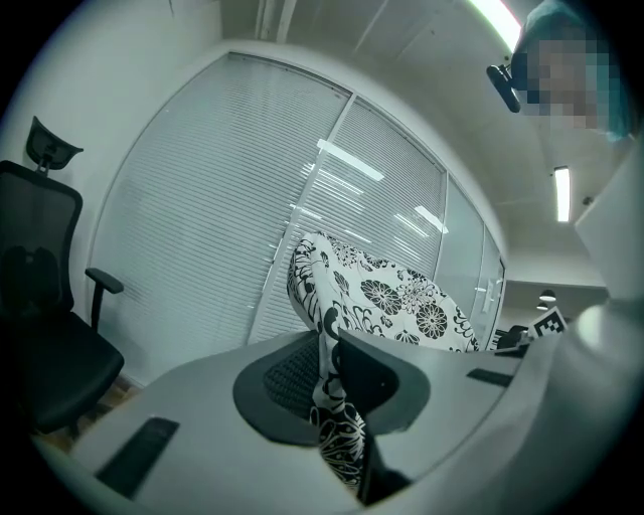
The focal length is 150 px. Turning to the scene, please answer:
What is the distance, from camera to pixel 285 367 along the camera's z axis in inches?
2.51

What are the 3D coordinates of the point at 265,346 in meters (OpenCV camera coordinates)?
(-0.033, 0.051, 0.076)

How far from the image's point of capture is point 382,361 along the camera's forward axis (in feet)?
0.193

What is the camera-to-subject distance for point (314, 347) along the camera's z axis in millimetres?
92

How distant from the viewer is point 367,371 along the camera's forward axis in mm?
65

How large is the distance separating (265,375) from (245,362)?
0.015 meters

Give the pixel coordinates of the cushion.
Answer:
[387, 302]

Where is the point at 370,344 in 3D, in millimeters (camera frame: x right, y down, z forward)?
(27, 51, 78)

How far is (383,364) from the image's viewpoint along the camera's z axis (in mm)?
57

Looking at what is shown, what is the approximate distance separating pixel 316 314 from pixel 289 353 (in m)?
0.039

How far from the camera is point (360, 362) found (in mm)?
71

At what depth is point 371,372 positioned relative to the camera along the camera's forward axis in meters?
0.063

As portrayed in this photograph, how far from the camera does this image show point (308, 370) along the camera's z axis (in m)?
0.083
